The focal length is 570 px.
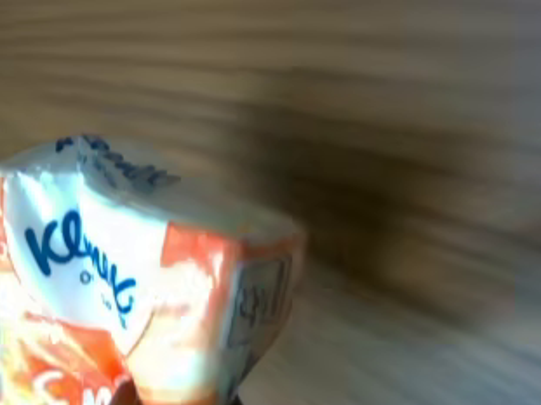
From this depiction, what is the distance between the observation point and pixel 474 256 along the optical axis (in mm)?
110

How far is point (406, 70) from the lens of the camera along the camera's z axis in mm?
108

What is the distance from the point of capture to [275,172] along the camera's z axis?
0.441 ft

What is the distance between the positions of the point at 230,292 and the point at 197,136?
0.266 ft

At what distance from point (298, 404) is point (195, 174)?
0.066 m

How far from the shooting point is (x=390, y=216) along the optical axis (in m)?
0.118

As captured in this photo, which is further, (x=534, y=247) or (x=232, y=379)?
(x=534, y=247)

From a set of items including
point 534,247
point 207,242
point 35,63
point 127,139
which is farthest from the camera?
point 35,63

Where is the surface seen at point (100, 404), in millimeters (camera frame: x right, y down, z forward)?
(-30, 36, 97)

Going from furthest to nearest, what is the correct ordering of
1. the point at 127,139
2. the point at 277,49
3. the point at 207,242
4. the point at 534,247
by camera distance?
the point at 127,139, the point at 277,49, the point at 534,247, the point at 207,242

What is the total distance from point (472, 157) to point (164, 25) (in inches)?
3.29

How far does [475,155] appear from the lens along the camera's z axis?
0.105 m

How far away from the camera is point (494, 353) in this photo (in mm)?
112

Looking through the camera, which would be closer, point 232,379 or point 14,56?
point 232,379

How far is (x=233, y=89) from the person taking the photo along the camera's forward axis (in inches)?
5.36

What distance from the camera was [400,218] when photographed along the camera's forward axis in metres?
0.117

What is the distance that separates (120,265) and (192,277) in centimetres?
1.3

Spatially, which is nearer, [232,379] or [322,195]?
[232,379]

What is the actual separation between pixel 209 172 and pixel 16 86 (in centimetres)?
10.7

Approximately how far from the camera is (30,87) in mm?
200

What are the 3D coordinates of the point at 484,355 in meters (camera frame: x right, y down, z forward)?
(0.040, 0.029, 0.114)

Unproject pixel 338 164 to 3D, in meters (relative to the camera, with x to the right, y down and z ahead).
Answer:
(0.014, -0.008, 0.123)
